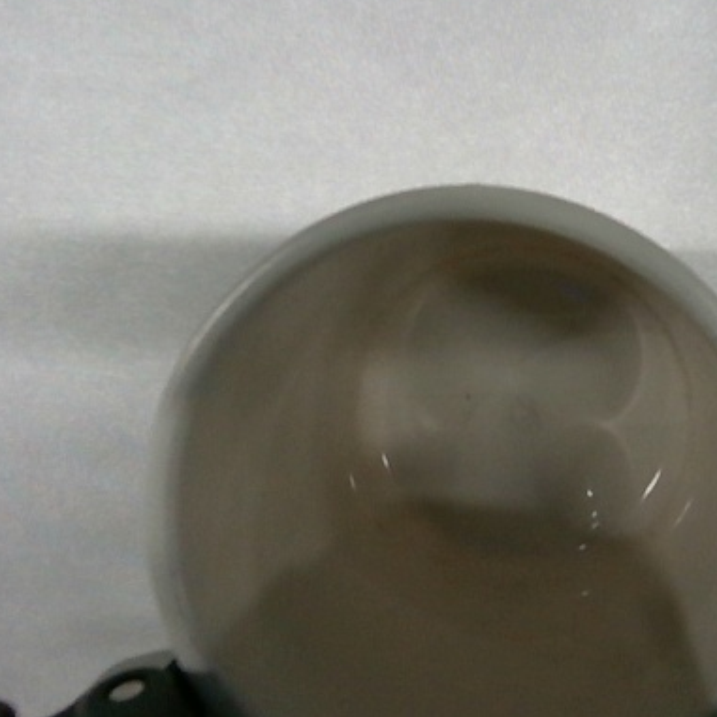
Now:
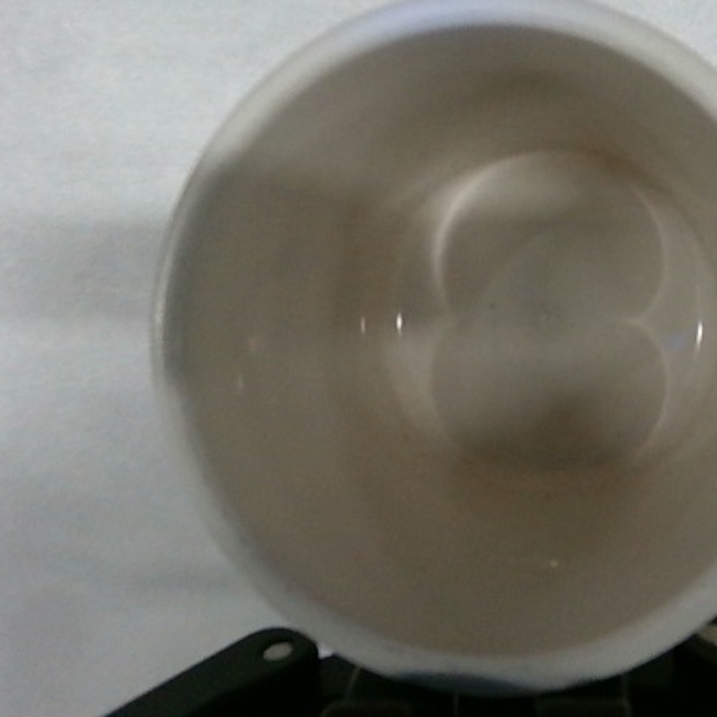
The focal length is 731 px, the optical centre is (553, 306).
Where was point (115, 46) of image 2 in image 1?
[49, 76]
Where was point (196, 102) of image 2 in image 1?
[132, 137]
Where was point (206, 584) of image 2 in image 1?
[121, 652]
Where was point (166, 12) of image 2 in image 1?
[103, 42]
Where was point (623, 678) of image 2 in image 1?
on the gripper
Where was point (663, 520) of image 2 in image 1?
[607, 601]
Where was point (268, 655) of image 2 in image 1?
on the gripper
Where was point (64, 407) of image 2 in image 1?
out of view
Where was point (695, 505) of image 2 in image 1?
[640, 587]
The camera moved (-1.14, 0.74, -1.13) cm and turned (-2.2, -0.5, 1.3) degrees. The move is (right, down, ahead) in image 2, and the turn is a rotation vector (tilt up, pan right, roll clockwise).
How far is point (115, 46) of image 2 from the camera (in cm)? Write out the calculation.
Same point in image 1: (49, 76)
Lens distortion: too large to triangulate
Estimated depth ~ 20.1 cm
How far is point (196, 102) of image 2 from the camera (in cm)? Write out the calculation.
Same point in image 1: (132, 137)
Lens distortion: small
Without the rotation = (132, 137) rotated by (2.2, 0.5, -1.3) degrees = (132, 118)
Disparity in x = 132 - 196 = -64 px
Pixels from centre = 132 - 553 = -421 px
Depth = (focal length * move right - pixels from centre * move ahead) / disparity = (731 * (-1.14) - (-421) * (-1.13)) / (-64) = (-833.34 - 475.73) / (-64) = -1309.07 / (-64) = 20.5 cm
